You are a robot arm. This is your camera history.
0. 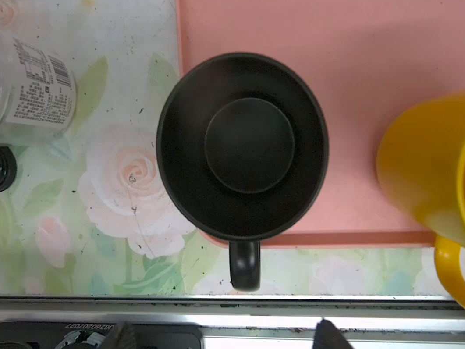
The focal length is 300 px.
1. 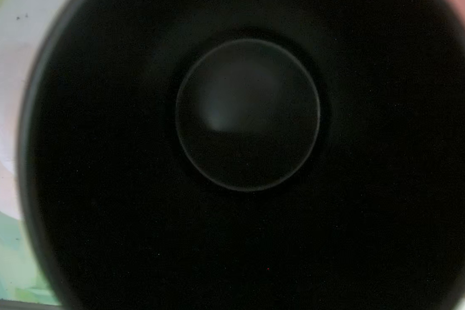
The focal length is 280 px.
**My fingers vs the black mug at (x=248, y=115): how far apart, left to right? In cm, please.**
0.5 cm to the right

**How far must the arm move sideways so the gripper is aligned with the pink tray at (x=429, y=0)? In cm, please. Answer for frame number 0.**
14.4 cm to the right

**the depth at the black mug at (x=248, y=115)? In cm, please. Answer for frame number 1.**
13.0 cm

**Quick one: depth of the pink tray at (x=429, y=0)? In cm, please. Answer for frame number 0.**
20.9 cm

